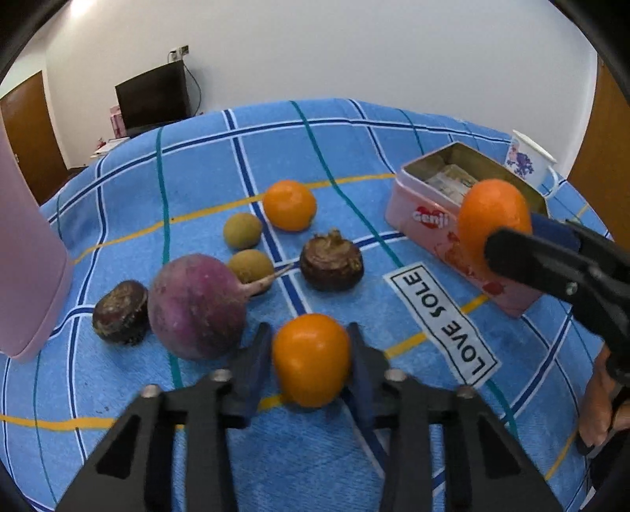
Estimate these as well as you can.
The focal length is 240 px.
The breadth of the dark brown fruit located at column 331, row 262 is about 36 millimetres.
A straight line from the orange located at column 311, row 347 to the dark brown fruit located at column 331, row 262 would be 58 millimetres long.
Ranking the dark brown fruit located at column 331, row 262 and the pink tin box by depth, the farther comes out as the pink tin box.
